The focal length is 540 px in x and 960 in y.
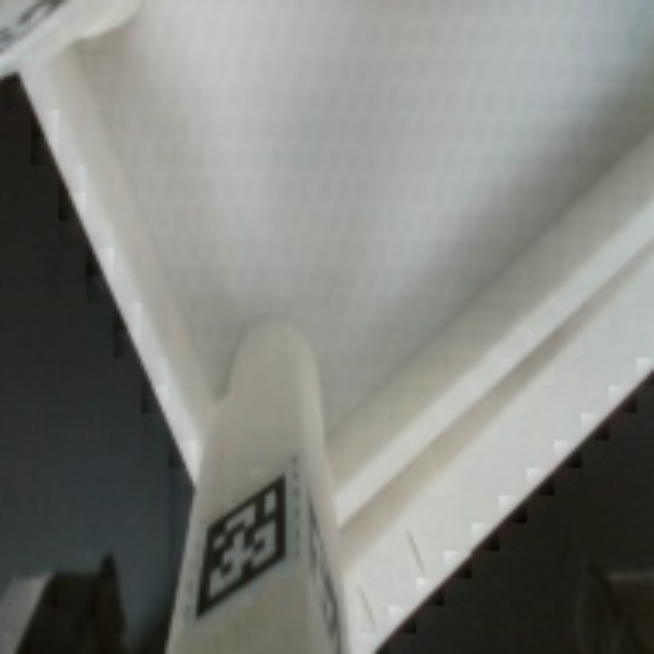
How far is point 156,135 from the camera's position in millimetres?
179

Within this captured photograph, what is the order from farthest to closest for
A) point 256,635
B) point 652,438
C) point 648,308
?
1. point 652,438
2. point 648,308
3. point 256,635

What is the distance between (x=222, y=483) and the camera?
134 millimetres

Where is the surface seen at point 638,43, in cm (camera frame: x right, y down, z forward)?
(10.2, -5.3, 18.2)

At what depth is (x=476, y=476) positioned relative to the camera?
18.1cm

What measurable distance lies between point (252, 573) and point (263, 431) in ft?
0.124

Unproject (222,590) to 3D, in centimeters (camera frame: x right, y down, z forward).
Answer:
(-2.1, 2.9, 10.8)

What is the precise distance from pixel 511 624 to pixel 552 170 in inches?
4.13

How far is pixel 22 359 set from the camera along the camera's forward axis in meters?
0.192

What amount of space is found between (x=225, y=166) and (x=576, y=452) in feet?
0.476

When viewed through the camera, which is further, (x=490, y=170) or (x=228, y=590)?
(x=490, y=170)

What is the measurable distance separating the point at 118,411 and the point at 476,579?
0.471ft

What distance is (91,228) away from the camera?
0.156 metres

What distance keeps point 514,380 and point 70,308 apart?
0.152 m

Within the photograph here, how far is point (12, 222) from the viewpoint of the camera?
183 mm

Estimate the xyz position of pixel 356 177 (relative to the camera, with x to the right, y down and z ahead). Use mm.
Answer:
(10, -29, 186)

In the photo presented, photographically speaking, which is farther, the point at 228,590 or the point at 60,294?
the point at 60,294

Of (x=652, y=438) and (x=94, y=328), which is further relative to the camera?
(x=652, y=438)

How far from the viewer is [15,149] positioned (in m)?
0.178

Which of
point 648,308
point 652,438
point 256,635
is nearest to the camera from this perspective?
point 256,635

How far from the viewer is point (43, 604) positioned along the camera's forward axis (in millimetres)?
78

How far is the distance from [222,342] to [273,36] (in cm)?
6.3

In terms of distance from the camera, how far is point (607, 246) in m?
0.173
